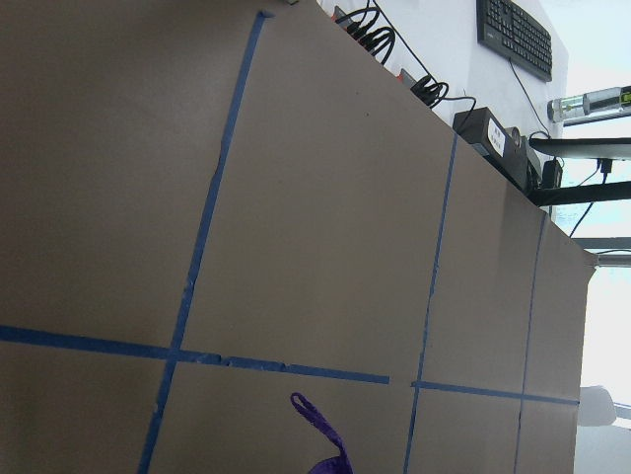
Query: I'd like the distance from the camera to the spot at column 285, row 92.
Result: approx. 48.5 centimeters
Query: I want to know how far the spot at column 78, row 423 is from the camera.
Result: approx. 33.7 centimeters
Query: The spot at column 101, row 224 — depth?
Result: approx. 35.0 centimeters
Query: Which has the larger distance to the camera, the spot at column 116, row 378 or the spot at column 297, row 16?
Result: the spot at column 297, row 16
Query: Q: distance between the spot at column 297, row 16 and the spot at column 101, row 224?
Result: approx. 31.0 centimeters
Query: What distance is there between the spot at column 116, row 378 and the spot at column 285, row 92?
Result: approx. 31.8 centimeters
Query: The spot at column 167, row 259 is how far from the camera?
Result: approx. 38.9 centimeters
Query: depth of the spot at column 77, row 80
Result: approx. 34.0 centimeters
